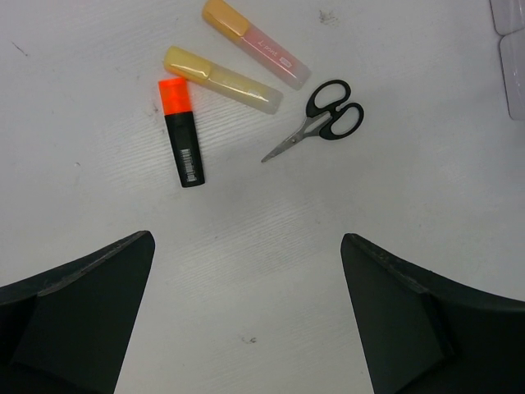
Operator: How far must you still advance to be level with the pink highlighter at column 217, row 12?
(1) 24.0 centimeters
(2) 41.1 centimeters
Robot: 1
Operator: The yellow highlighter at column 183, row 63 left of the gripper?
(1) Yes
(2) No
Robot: 1
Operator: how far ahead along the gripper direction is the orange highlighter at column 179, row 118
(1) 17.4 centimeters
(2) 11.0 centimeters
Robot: 1
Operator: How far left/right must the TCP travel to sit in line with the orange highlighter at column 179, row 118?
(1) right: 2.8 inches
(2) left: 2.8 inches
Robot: 2
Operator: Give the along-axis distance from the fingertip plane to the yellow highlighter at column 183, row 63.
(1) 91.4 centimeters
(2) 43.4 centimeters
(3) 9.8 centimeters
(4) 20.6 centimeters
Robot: 4
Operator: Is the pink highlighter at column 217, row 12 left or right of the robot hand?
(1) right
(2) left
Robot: 2
